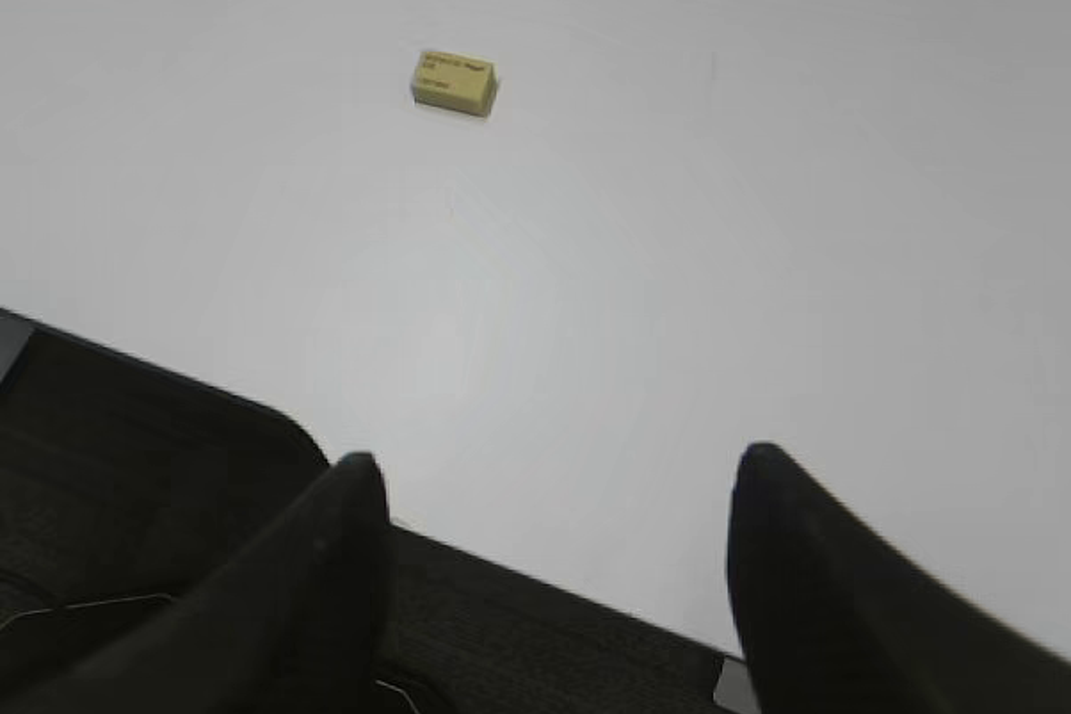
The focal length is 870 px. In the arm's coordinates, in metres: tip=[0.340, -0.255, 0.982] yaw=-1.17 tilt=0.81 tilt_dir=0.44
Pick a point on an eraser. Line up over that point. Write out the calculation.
Eraser: pixel (449, 81)
Going straight down, the gripper lands at: (584, 662)
Gap right in the picture ≈ -0.051 m
Gap up in the picture ≈ 0.216 m
Picture right, in the arm's axes = (cos(yaw), sin(yaw)) = (cos(-1.17), sin(-1.17)) = (0.390, -0.921)
Picture up, in the arm's axes = (-sin(yaw), cos(yaw)) = (0.921, 0.390)
Move = gap right × picture right + gap up × picture up = -0.051 × (0.390, -0.921) + 0.216 × (0.921, 0.390) = (0.179, 0.131) m
Goal = tip + move = (0.340, -0.255) + (0.179, 0.131) = (0.519, -0.124) m
Length of the move = √(0.179² + 0.131²) = 0.222 m
Lined up before the move (within 0.02 m)? 0.222 ≥ 0.02, so no
